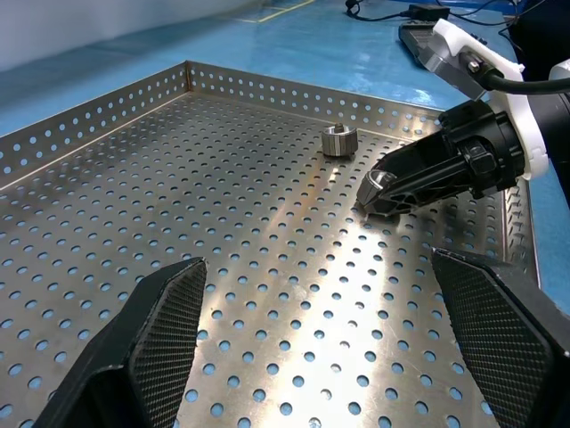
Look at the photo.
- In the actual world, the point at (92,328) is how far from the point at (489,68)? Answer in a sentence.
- Measured point to point, the point at (92,328) and the point at (489,68) are 27.8 centimeters apart.
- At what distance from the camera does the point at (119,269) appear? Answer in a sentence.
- The range from the camera to the point at (119,269) is 23.6 centimeters.
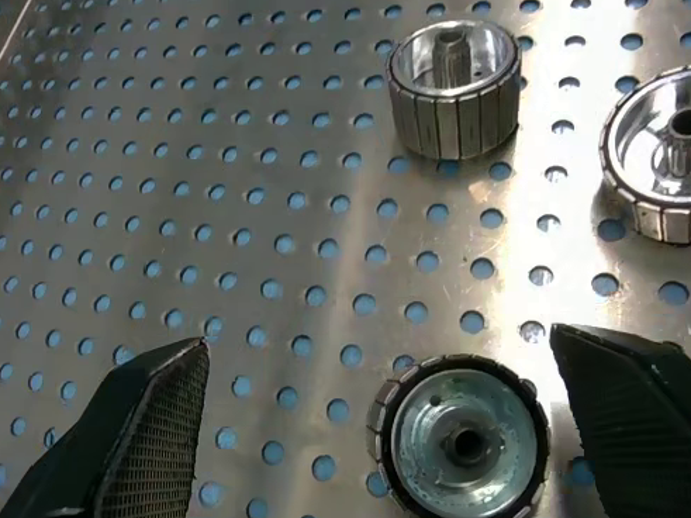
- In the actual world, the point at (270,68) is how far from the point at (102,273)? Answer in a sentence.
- Measured point to point, the point at (270,68) and the point at (102,273) are 10.2 centimeters apart.
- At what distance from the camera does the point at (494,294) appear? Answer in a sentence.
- The range from the camera to the point at (494,294) is 15.3 centimeters.
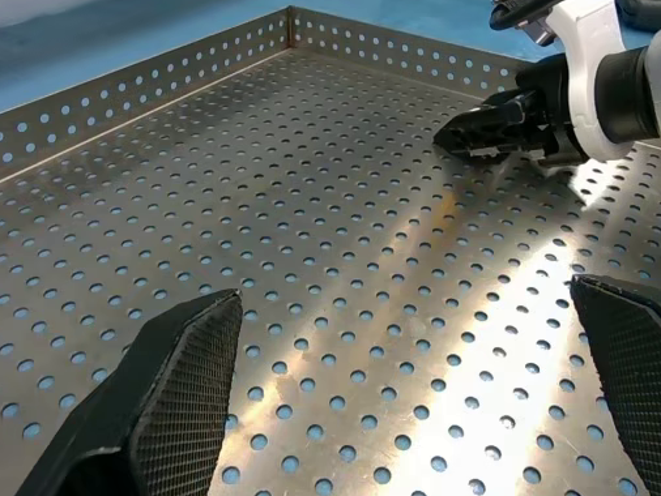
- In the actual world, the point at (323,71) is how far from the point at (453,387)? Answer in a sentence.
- Measured point to point, the point at (323,71) and the point at (453,387) are 33.4 centimeters apart.
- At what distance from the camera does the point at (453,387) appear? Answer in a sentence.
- The range from the camera to the point at (453,387) is 21.8 centimeters.
